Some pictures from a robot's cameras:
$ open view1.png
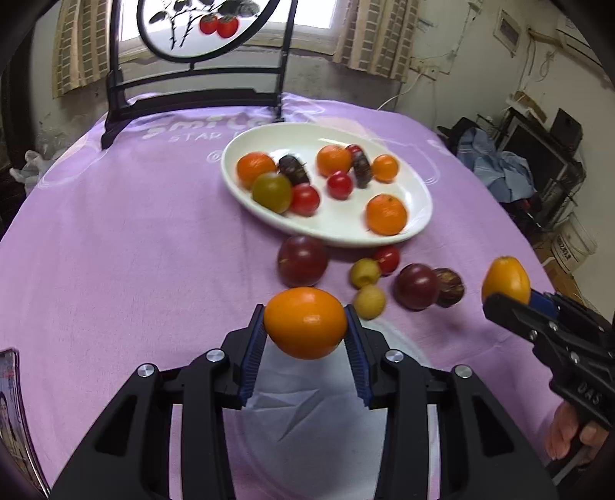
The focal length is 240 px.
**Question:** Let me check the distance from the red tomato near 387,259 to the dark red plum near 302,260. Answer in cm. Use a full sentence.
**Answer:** The segment joining the red tomato near 387,259 and the dark red plum near 302,260 has a length of 8.3 cm.

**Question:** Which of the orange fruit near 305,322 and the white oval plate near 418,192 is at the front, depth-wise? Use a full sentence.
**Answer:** Of the orange fruit near 305,322 and the white oval plate near 418,192, the shallower in depth is the orange fruit.

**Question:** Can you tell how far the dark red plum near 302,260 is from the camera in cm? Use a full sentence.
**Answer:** The dark red plum near 302,260 is at a depth of 16.8 cm.

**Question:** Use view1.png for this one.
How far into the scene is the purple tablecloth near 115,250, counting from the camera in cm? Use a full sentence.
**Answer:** The range from the camera to the purple tablecloth near 115,250 is 17.4 cm.

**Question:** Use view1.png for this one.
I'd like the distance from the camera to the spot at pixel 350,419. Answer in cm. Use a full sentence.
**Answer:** The distance between the lens and the spot at pixel 350,419 is 12.9 cm.

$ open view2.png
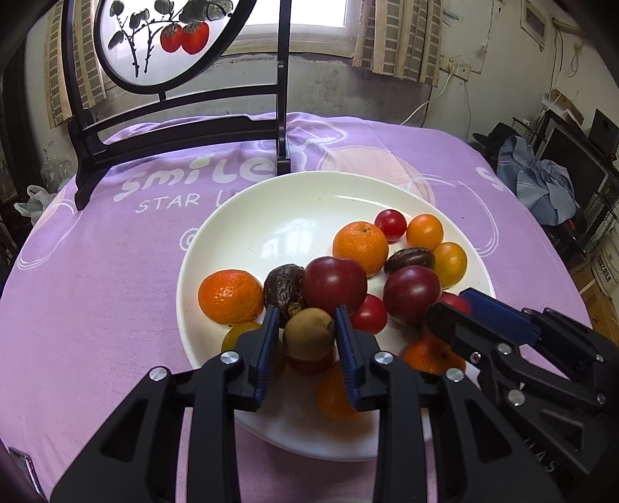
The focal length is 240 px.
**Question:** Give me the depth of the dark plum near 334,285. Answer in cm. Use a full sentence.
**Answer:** The distance from the camera to the dark plum near 334,285 comes out to 12.8 cm.

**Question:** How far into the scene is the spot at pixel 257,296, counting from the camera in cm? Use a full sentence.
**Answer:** From the lens, the spot at pixel 257,296 is about 14.1 cm away.

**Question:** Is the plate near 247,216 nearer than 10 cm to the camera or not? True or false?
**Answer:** False

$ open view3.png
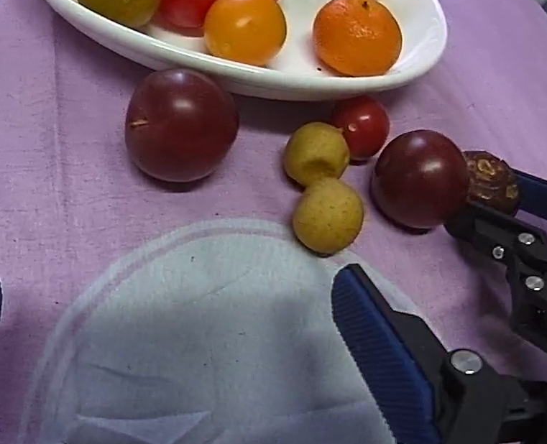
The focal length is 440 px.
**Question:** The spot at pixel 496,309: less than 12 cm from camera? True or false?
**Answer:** False

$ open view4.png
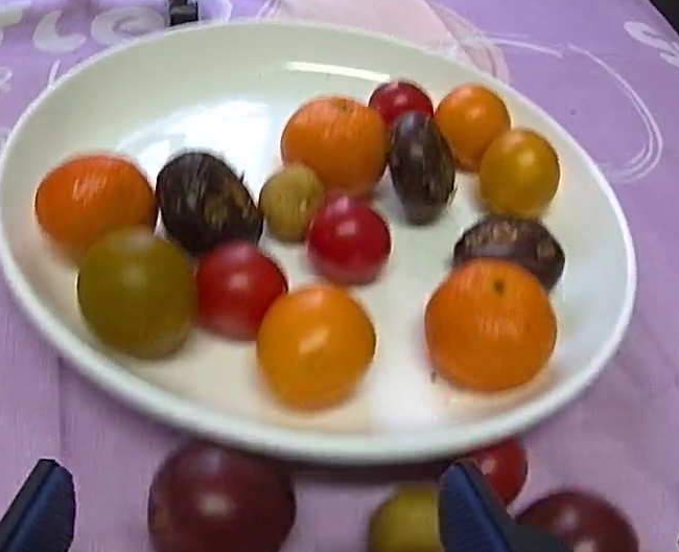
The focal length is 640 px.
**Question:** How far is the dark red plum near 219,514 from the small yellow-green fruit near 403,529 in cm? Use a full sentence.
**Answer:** The actual distance between the dark red plum near 219,514 and the small yellow-green fruit near 403,529 is close to 5.2 cm.

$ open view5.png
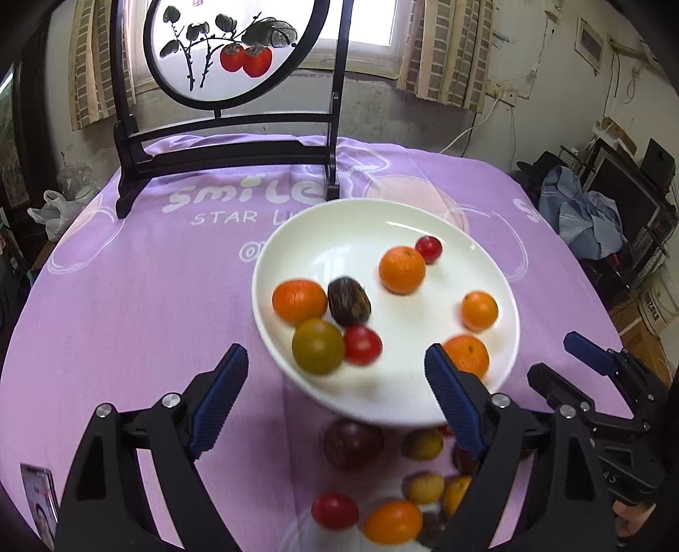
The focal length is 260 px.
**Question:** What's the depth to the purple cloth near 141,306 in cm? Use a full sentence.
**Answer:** In this image, the depth of the purple cloth near 141,306 is roughly 21.1 cm.

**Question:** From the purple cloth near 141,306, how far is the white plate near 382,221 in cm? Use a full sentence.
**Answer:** The straight-line distance between the purple cloth near 141,306 and the white plate near 382,221 is 28.9 cm.

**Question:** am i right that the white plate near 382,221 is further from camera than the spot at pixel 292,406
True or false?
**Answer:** True

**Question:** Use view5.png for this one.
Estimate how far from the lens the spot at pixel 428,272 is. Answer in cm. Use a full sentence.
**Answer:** The estimated depth of the spot at pixel 428,272 from the camera is 27.6 cm.

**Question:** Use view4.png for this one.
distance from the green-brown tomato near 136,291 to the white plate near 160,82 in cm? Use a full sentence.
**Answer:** In the real scene, the green-brown tomato near 136,291 and the white plate near 160,82 are separated by 15.6 cm, point to point.

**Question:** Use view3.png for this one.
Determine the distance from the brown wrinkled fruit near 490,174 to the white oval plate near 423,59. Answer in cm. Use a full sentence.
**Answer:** The distance of the brown wrinkled fruit near 490,174 from the white oval plate near 423,59 is about 6.4 cm.

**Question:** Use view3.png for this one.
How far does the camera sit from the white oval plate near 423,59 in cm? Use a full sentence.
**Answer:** Along the camera's viewing axis, the white oval plate near 423,59 is 20.1 cm out.

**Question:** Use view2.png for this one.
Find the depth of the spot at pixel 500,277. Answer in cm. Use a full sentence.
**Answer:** In camera coordinates, the spot at pixel 500,277 has a depth of 20.2 cm.

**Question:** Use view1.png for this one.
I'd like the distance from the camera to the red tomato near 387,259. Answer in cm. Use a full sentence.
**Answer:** The red tomato near 387,259 sits 20.1 cm from the camera.

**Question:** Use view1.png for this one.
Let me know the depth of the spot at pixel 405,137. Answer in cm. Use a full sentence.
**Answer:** The z-distance from the camera to the spot at pixel 405,137 is 44.6 cm.

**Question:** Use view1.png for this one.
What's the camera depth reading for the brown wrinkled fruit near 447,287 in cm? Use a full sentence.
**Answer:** From where the picture was taken, the brown wrinkled fruit near 447,287 is about 19.1 cm away.

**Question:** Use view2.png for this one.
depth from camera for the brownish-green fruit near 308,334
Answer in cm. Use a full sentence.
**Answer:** The depth of the brownish-green fruit near 308,334 is 10.6 cm.

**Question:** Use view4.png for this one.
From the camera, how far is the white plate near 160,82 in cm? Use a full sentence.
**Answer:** Looking through the camera, the white plate near 160,82 is about 29.6 cm away.

